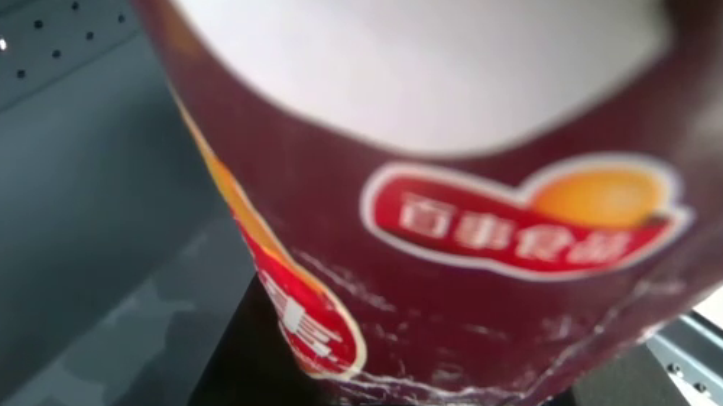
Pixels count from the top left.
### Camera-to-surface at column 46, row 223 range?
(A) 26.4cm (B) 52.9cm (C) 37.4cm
(A) 26.4cm

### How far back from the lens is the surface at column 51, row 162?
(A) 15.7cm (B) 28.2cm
(B) 28.2cm

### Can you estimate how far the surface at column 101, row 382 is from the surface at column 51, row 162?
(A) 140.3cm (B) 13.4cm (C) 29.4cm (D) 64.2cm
(B) 13.4cm

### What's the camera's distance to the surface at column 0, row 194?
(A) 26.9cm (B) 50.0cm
(A) 26.9cm

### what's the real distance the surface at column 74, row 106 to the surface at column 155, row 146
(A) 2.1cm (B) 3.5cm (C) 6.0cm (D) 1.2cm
(C) 6.0cm

